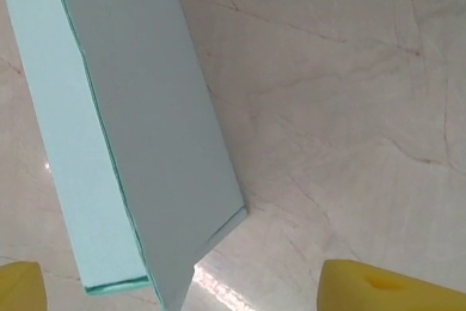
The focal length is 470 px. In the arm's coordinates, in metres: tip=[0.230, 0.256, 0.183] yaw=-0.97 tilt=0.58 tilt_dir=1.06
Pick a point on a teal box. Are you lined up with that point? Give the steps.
Teal box: at (147, 184)
Spot straight below the gripper: (267, 186)
Error right in the image: about -0.029 m
Error up in the image: about 0.013 m
Image right, in the arm's axes = (cos(yaw), sin(yaw)) = (cos(-0.97), sin(-0.97)) = (0.565, -0.825)
Image up, in the arm's axes = (-sin(yaw), cos(yaw)) = (0.825, 0.565)
Move = error right * image right + error up * image up = -0.029 * (0.565, -0.825) + 0.013 * (0.825, 0.565) = (-0.006, 0.031) m
New position = tip + move = (0.230, 0.256) + (-0.006, 0.031) = (0.224, 0.287) m
Length of the move = sqrt((-0.006)^2 + 0.031^2) = 0.032 m
Lined up (within 0.02 m)? 0.032 >= 0.02, so no
